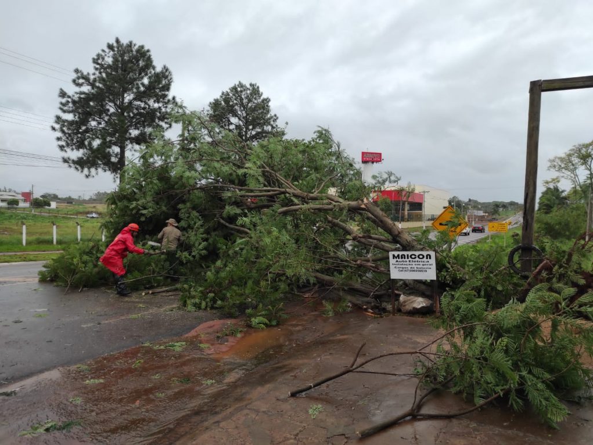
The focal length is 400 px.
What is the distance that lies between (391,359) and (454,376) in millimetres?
1116

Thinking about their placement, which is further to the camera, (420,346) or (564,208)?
(564,208)

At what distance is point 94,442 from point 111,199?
23.1 feet

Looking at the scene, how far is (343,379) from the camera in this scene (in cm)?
389

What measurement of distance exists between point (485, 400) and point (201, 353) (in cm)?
325

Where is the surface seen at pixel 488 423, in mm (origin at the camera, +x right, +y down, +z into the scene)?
(1391, 1461, 2899)

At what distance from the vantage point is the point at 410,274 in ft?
20.9

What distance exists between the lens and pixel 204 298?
7052 millimetres

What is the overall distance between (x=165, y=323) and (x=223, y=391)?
107 inches

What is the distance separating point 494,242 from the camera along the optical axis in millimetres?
11636

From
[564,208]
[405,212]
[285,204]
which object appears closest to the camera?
[285,204]

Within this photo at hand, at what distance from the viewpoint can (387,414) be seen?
3.09 metres

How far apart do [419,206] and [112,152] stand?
54427 millimetres

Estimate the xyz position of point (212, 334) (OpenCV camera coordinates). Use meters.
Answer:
(-1.18, 1.59, 5.65)

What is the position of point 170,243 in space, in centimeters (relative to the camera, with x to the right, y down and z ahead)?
(-264, 43, 838)

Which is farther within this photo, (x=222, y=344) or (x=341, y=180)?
(x=341, y=180)

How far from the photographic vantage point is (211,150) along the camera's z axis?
8994 millimetres

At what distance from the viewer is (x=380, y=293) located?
24.4 ft

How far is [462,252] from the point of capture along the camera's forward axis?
23.1 feet

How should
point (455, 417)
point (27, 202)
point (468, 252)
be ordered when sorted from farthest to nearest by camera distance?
point (27, 202)
point (468, 252)
point (455, 417)

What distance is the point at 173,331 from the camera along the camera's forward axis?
581 centimetres

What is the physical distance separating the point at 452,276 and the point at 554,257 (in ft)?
5.01

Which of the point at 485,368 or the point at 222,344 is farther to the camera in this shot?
the point at 222,344
